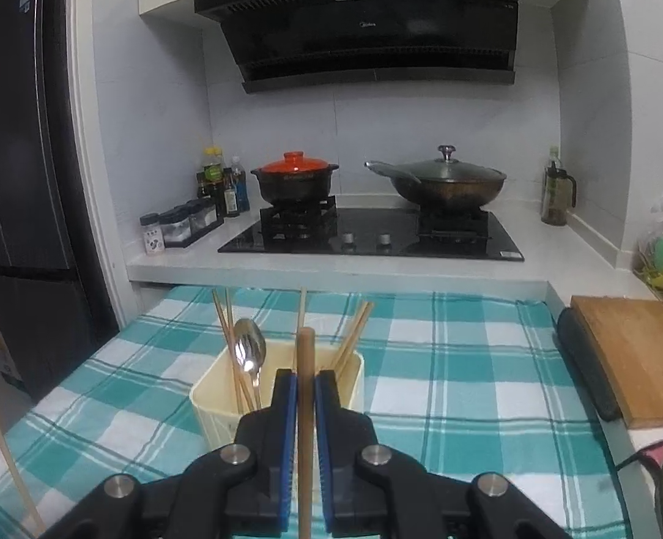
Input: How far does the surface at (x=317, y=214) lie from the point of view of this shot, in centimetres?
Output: 104.6 cm
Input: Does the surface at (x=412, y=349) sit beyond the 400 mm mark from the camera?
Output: yep
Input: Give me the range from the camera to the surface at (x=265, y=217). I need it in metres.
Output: 1.048 m
